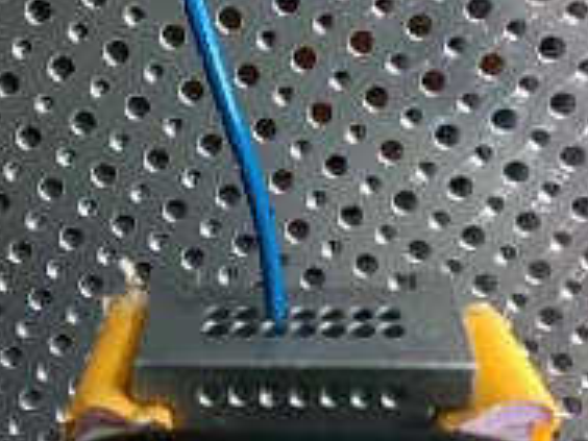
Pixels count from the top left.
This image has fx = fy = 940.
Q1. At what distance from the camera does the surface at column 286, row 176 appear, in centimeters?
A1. roughly 34.0 cm

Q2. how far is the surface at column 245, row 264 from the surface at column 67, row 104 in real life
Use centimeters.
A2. roughly 8.6 cm

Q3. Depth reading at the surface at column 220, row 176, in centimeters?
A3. roughly 33.3 cm

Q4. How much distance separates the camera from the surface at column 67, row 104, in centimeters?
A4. roughly 32.3 cm

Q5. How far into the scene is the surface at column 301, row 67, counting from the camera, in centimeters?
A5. roughly 32.2 cm

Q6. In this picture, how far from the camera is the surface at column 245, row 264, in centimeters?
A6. roughly 34.7 cm

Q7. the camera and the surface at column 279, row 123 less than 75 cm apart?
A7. yes

